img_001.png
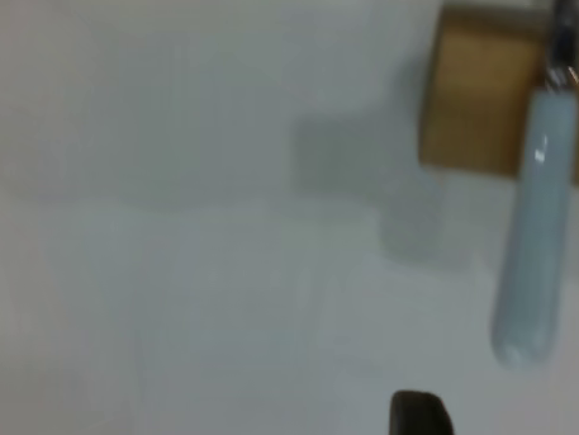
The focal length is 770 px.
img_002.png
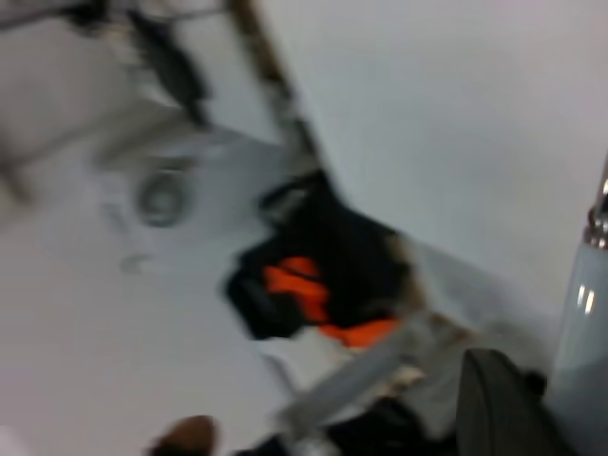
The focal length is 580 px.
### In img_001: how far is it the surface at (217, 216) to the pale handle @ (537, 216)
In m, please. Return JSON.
{"estimate_m": 0.099}

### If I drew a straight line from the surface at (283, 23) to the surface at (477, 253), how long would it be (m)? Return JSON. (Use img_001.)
{"estimate_m": 0.087}

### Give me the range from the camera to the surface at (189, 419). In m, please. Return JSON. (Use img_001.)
{"estimate_m": 0.265}

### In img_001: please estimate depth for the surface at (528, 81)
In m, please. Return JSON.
{"estimate_m": 0.180}

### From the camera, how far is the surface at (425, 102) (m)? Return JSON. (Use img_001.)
{"estimate_m": 0.201}

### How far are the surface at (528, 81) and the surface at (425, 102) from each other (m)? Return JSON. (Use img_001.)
{"estimate_m": 0.029}

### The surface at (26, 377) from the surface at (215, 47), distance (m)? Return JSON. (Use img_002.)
{"estimate_m": 2.329}

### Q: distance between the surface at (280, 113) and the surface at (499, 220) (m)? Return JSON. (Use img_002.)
{"estimate_m": 0.928}

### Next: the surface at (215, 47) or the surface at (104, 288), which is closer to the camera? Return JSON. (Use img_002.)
{"estimate": "surface at (215, 47)"}

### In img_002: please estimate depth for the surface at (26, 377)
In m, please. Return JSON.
{"estimate_m": 3.064}

